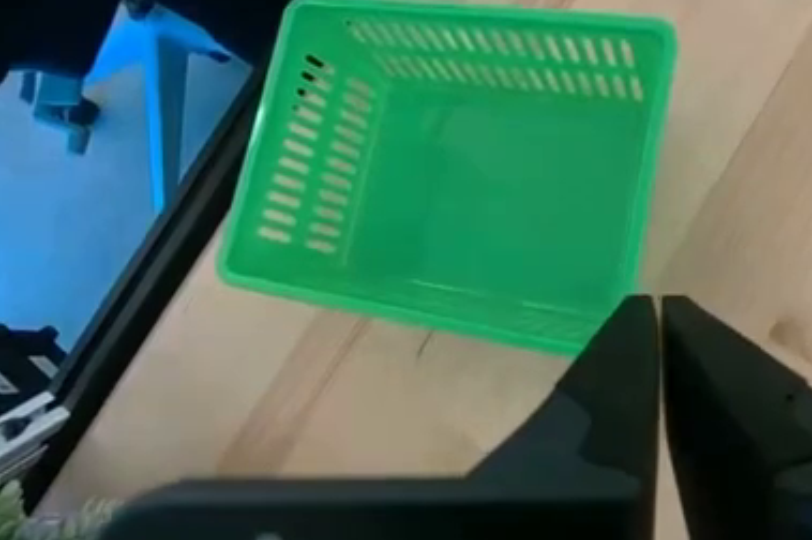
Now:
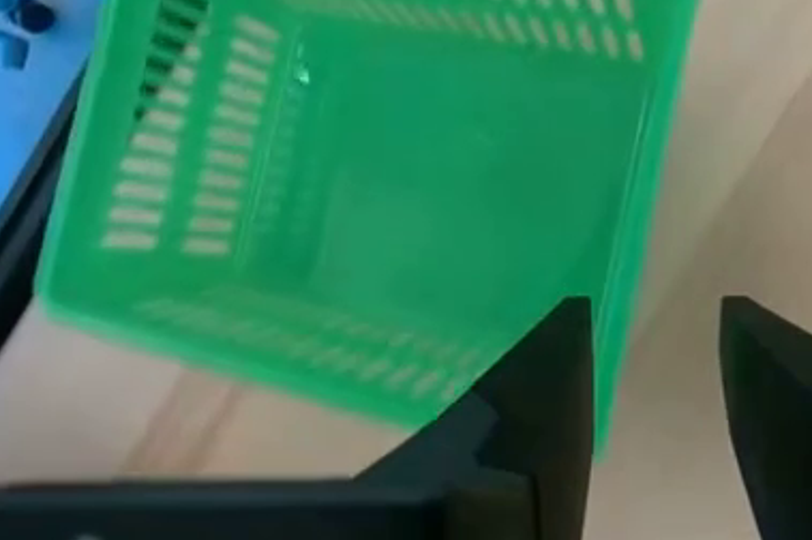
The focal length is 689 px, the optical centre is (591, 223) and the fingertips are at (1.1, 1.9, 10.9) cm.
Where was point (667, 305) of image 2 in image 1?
[660, 284]
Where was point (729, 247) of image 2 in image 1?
[703, 241]
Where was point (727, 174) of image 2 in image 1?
[700, 187]
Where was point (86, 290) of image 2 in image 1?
[249, 265]
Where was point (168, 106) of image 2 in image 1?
[304, 139]
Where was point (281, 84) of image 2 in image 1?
[375, 127]
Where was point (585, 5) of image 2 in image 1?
[603, 60]
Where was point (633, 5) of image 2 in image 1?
[634, 59]
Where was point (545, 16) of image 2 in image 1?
[573, 69]
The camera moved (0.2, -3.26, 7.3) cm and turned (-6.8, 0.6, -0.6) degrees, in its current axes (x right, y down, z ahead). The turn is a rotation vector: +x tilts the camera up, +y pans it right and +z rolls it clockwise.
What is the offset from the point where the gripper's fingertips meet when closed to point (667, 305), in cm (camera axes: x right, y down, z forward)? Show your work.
Match in image 1: (660, 284)
Lens distortion: small
Corrected for the turn = (660, 284) rotated by (6.8, -0.6, 0.6) degrees = (652, 203)
Shift in y = 203 − 305 = -102 px
Pixels from centre = 203 − 223 = -20 px
Depth = (focal length × move down − pixels from centre × move ahead) / shift = (689 × (-3.26) − (-20) × 7.3) / (-102) = (-2246.14 − (-146)) / (-102) = -2100.14 / (-102) = 20.6 cm
Right of the camera = (x − centre x) × depth / focal length = (667 − 591) × 20.6 / 689 = 2.3 cm
Down from the camera = (y − centre y) × depth / focal length = (305 − 223) × 20.6 / 689 = 2.5 cm
From the fingertips = (right, down, depth) − fingertips = (2.3, 2.5, 20.6) − (1.1, 1.9, 10.9) = (1.2, 0.6, 9.7) cm
Between the fingers? no
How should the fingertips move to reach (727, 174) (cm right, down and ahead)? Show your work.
Match in image 1: (700, 187)
Lens distortion: small
Corrected for the turn = (700, 187) rotated by (6.8, -0.6, 0.6) degrees = (695, 105)
Shift in y = 105 − 174 = -69 px
Pixels from centre = 105 − 223 = -118 px
Depth = (focal length × move down − pixels from centre × move ahead) / shift = (689 × (-3.26) − (-118) × 7.3) / (-69) = (-2246.14 − (-861.4)) / (-69) = -1384.74 / (-69) = 20.1 cm
Right of the camera = (x − centre x) × depth / focal length = (727 − 591) × 20.1 / 689 = 4.0 cm
Down from the camera = (y − centre y) × depth / focal length = (174 − 223) × 20.1 / 689 = -1.4 cm
From the fingertips = (right, down, depth) − fingertips = (4.0, -1.4, 20.1) − (1.1, 1.9, 10.9) = (2.9, -3.3, 9.2) cm
Between the fingers? no
